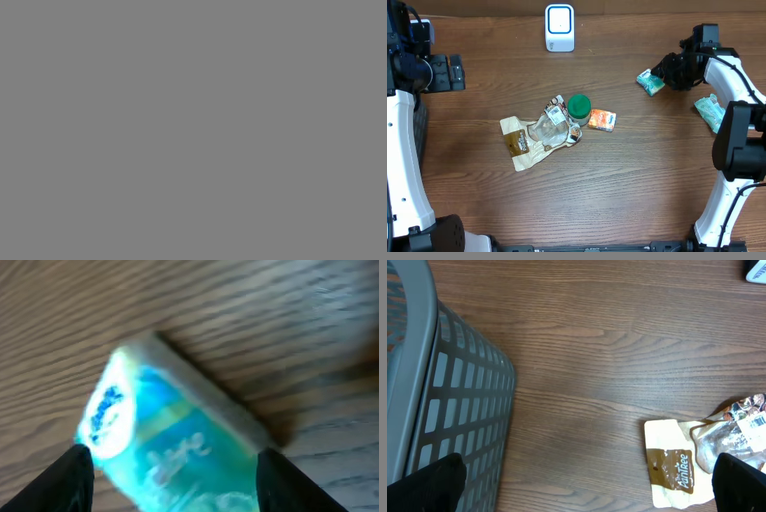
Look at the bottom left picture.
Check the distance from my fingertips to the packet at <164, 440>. 1.8 cm
